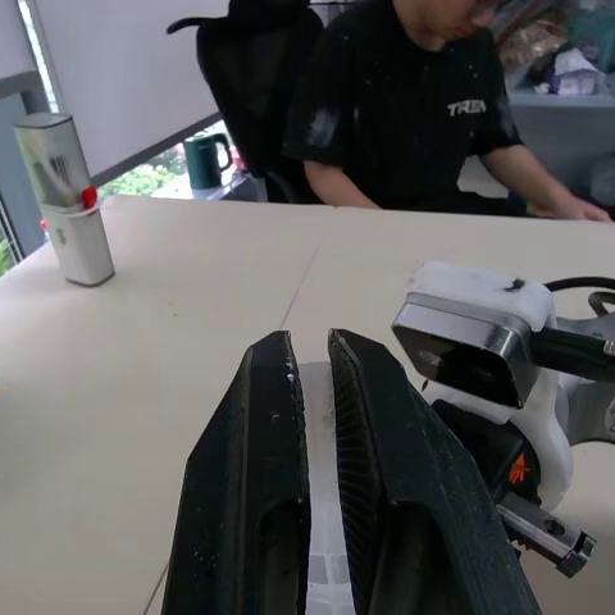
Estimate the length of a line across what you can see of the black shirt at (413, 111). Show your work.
Actual span ≈ 43.3 cm
Endpoints: (303, 77), (515, 144)
Apparent span = sqrt((515 - 303)^2 + (144 - 77)^2) = 222 px
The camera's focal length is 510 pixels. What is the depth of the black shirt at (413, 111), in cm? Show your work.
Depth = focal length * actual span / apparent span = 510 * 43.3 / 222 = 99.5 cm
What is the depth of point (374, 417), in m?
0.069
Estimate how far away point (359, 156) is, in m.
0.961
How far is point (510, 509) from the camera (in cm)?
18.1
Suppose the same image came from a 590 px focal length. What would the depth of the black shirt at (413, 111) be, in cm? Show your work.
Depth = focal length * actual span / apparent span = 590 * 43.3 / 222 = 115.1 cm
